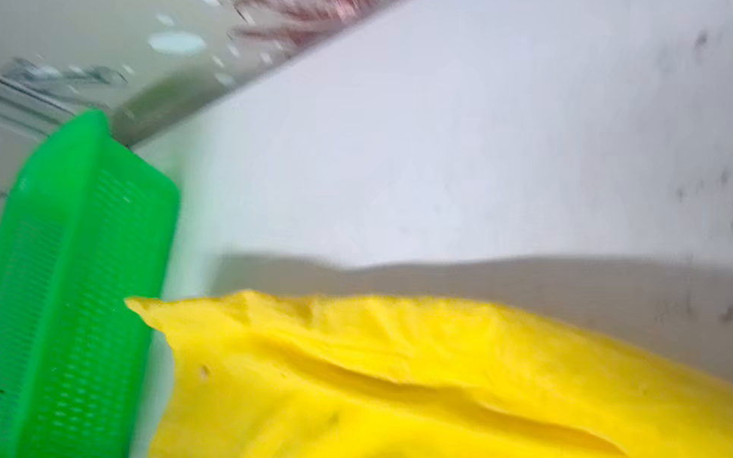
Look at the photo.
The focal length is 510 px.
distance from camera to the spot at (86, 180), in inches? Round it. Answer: 19 in
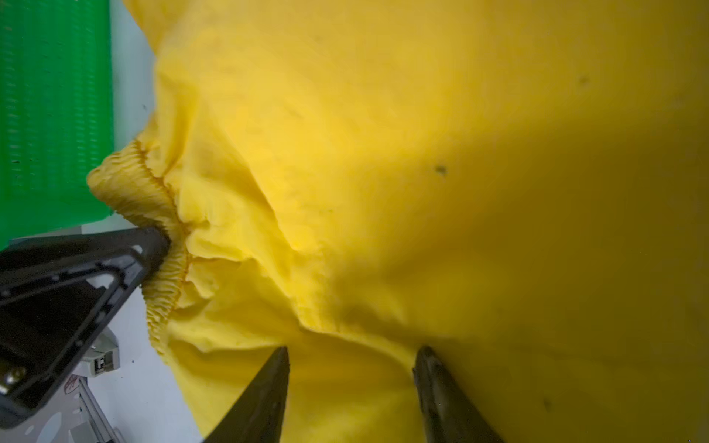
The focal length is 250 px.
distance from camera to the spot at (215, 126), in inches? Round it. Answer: 5 in
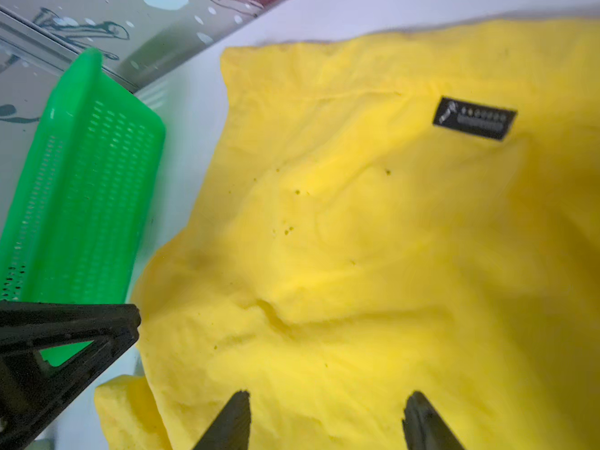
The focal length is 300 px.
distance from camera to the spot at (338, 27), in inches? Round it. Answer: 10 in
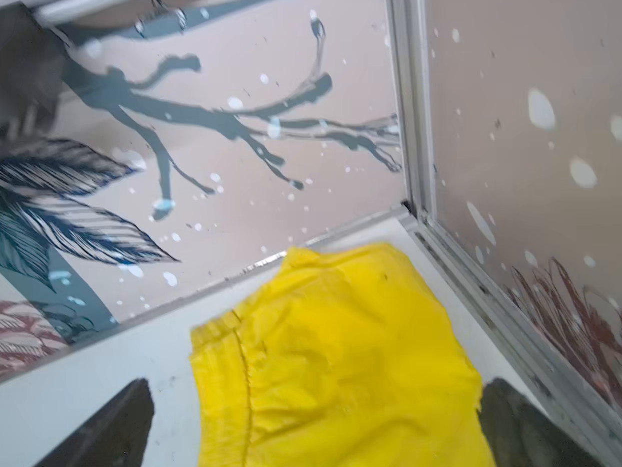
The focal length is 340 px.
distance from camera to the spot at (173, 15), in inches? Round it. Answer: 15 in
